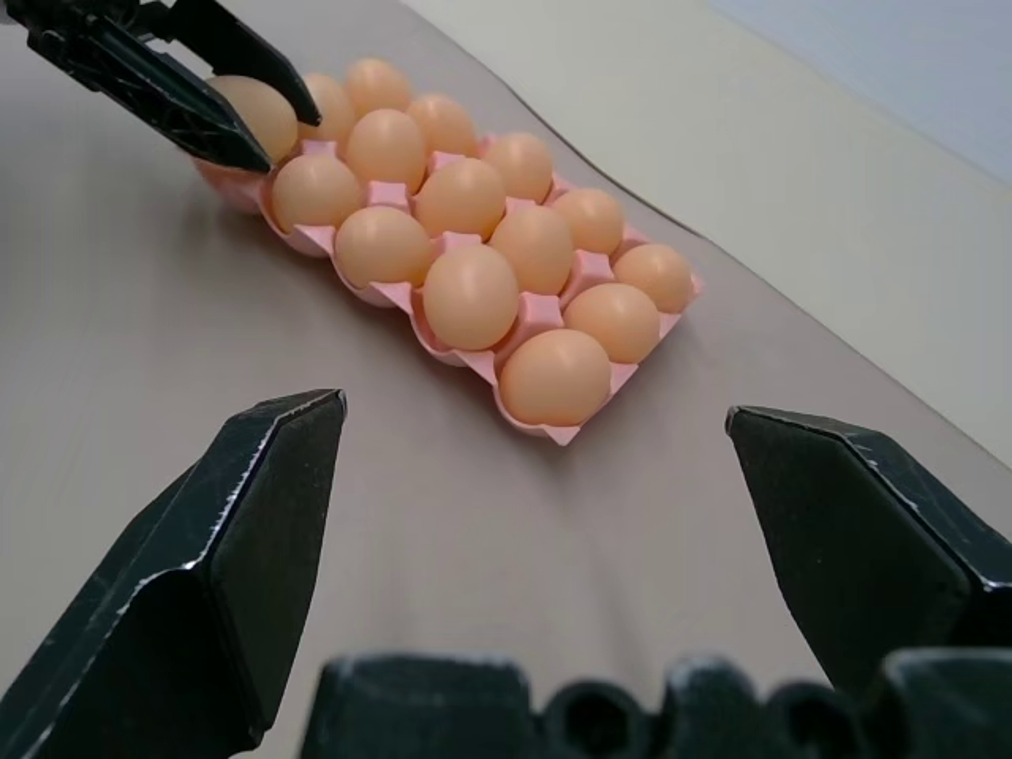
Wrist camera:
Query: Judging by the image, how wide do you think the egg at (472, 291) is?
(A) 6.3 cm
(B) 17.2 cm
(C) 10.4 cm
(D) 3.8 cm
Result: D
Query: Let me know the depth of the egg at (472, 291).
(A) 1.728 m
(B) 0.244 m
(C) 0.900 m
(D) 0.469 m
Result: B
